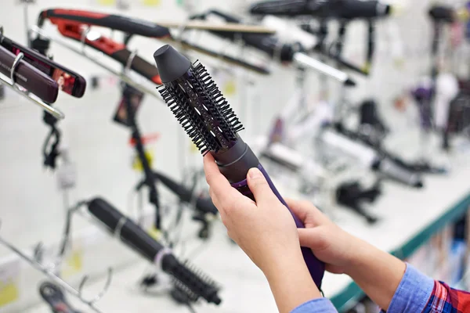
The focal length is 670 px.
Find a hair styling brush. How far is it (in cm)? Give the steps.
Pixel: (215, 127)
Endpoints: (158, 49), (320, 284)
Apparent span = √((320 - 158)² + (284 - 49)²) = 285 px
Actual span ≈ 34.7 cm
Depth = focal length × actual span / apparent span = 670 × 34.7 / 285 = 81.6 cm
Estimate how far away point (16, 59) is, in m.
0.83
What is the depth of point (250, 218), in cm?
77.5
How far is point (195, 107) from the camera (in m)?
0.80
